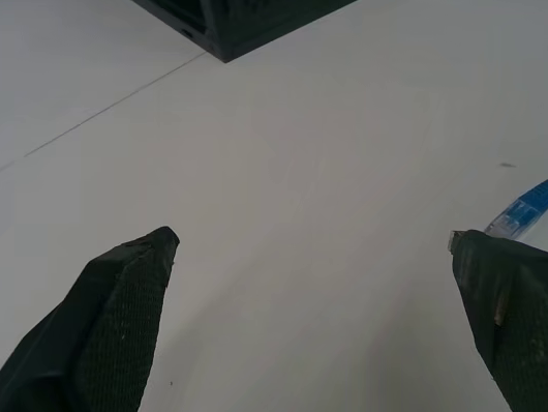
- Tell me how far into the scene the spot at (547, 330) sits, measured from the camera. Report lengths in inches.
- approximately 2.5 inches
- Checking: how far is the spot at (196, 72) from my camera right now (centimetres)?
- approximately 29.9 centimetres
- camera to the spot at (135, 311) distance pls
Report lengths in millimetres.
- approximately 77 millimetres
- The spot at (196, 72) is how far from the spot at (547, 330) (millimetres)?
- approximately 281 millimetres
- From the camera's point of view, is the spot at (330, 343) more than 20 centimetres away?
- no
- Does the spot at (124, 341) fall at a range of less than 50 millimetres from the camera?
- no
